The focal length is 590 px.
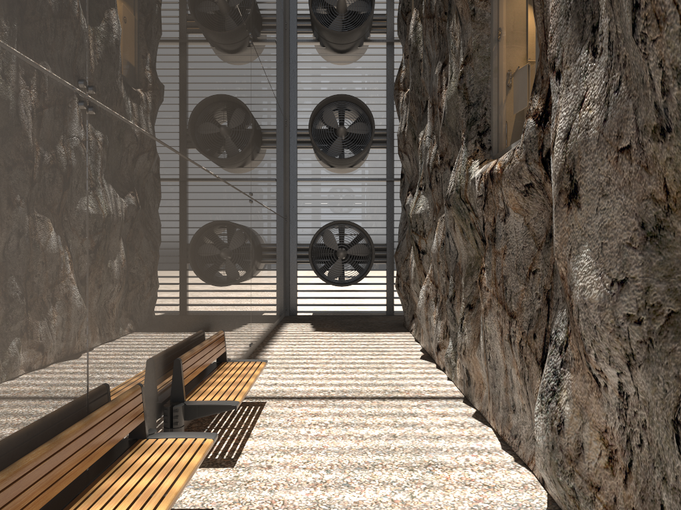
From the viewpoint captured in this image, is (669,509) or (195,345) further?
(195,345)

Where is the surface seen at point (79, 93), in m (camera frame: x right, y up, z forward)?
(-1.46, 0.90, 3.29)

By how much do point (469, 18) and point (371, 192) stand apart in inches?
371

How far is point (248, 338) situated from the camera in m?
9.12

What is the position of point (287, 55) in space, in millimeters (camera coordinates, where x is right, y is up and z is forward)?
(-1385, 5236, 15453)

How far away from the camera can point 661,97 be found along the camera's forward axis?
2.51 meters

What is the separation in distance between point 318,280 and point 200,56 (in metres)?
10.1

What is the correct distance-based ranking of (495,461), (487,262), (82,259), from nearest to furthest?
1. (82,259)
2. (495,461)
3. (487,262)

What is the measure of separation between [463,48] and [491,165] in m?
1.87

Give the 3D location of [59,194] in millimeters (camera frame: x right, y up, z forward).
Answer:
(-1428, 306, 2997)

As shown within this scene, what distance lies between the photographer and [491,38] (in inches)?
238

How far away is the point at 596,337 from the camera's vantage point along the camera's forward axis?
3.05 m

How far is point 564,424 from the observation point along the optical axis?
11.5 ft

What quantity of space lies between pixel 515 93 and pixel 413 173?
629 cm

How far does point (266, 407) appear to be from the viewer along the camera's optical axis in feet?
20.6

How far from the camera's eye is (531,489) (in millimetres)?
4097

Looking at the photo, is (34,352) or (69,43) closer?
(34,352)

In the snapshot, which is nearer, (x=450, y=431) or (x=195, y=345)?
(x=450, y=431)

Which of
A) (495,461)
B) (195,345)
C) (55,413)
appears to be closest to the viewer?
(55,413)

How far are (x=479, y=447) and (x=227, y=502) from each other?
2.21 meters

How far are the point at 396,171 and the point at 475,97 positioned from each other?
9.58 m

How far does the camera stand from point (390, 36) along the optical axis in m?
15.5

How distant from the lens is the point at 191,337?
5.66m
